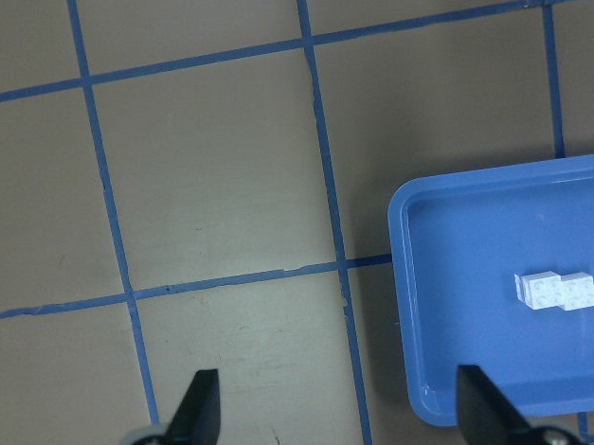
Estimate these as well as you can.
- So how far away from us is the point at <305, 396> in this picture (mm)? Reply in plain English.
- The distance from the camera to the point at <305, 396> is 500 mm.
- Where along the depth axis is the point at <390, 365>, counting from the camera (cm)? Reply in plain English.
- The distance from the camera to the point at <390, 365> is 49.1 cm.
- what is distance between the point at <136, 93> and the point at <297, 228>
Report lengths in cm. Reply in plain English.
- The straight-line distance between the point at <136, 93> and the point at <297, 228> is 22.5 cm.
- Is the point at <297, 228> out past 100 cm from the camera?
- No
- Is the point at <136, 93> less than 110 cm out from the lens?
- Yes
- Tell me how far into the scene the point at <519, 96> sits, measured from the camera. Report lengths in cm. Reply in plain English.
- The point at <519, 96> appears at a camera distance of 45.2 cm.
